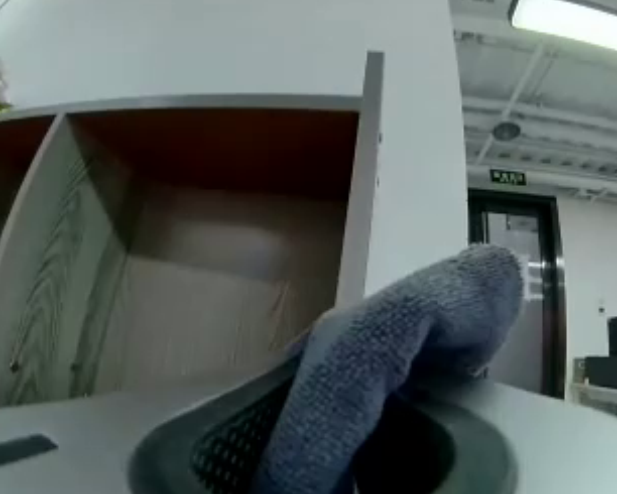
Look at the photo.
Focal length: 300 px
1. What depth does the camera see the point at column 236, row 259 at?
approx. 11.3 inches
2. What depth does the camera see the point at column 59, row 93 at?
approx. 17.0 inches
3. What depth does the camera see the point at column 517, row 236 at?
approx. 106.4 inches
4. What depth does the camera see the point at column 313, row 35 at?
approx. 13.8 inches
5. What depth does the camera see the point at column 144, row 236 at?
approx. 12.3 inches
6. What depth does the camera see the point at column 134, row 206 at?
approx. 12.2 inches
